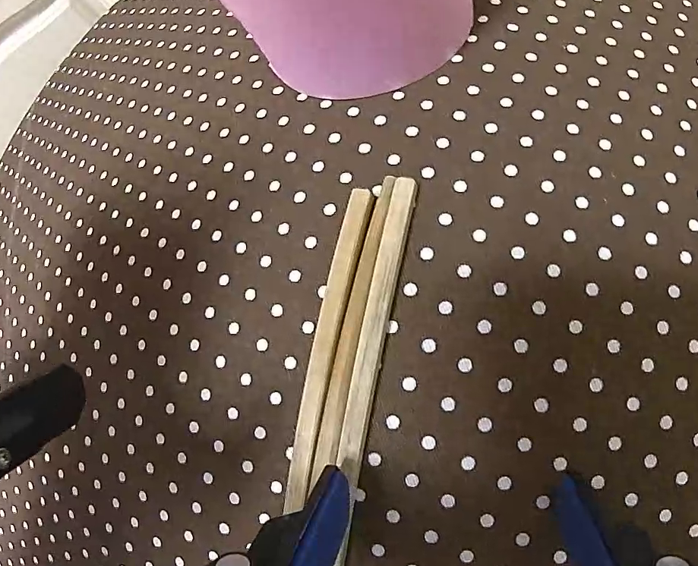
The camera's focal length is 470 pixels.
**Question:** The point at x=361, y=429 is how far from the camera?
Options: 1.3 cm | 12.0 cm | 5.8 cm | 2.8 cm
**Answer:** 12.0 cm

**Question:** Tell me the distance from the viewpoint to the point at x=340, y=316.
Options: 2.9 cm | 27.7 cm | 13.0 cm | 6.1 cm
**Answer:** 13.0 cm

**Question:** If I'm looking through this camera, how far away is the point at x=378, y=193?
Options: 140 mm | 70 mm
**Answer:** 140 mm

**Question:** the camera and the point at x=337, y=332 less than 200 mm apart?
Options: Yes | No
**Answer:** Yes

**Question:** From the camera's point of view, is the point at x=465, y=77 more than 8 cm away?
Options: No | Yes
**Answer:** Yes

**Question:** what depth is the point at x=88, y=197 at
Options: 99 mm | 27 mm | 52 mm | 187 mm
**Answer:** 187 mm

